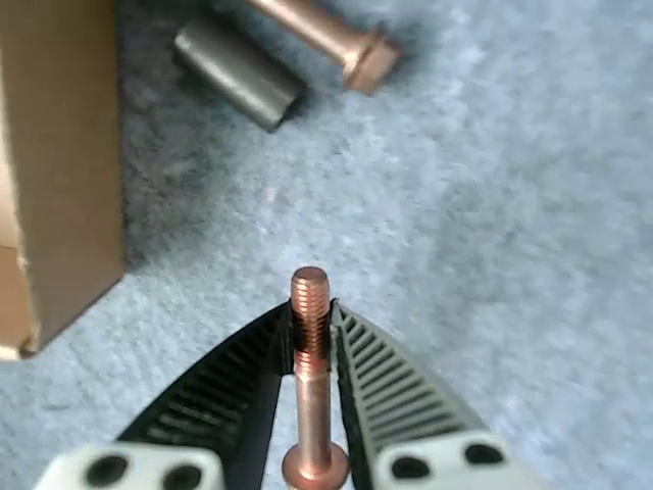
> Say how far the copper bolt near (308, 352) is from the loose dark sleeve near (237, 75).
3.1 inches or so.
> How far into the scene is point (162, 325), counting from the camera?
I'd estimate 7.2 inches.
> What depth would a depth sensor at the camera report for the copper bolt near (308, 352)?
4.8 inches, roughly.
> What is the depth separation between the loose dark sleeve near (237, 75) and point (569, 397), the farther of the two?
1.7 inches more distance.
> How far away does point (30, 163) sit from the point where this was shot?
I'd estimate 4.4 inches.
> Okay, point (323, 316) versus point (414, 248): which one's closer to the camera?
Point (323, 316) is the nearer one.
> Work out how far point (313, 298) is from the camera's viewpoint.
About 4.5 inches.
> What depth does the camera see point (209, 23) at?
About 5.0 inches.
